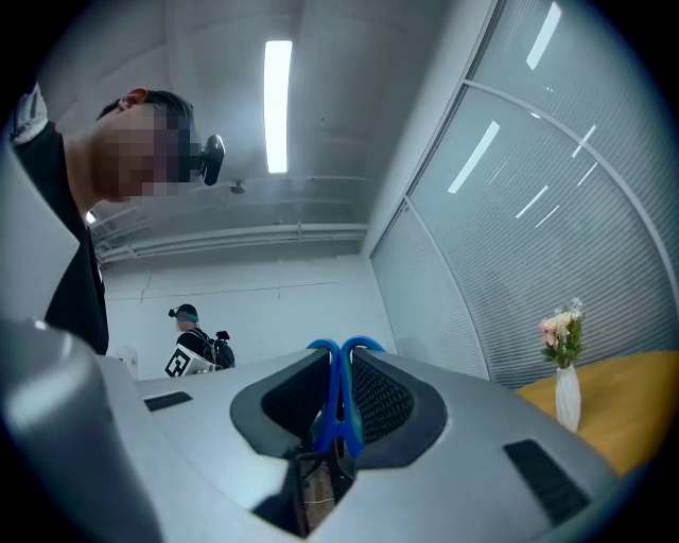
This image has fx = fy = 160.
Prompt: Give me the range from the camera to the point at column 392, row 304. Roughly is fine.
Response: 190 cm.

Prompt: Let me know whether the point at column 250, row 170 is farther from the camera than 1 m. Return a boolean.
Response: True

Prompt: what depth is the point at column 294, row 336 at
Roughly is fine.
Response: 193 cm.

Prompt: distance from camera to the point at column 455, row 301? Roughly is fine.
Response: 103 cm.

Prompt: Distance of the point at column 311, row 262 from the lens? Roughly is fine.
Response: 252 cm.

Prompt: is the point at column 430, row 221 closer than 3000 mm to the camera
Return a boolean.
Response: True

